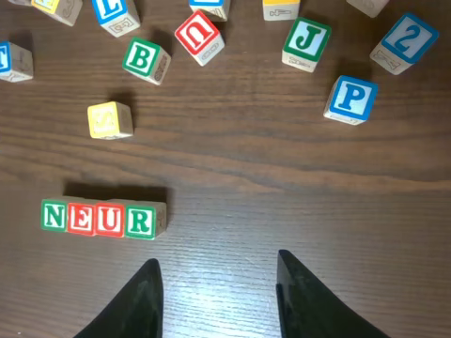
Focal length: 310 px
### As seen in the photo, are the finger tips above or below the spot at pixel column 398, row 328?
above

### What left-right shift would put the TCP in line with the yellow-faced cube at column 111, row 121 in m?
left by 0.093 meters

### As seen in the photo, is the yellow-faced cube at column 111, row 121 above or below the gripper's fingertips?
above

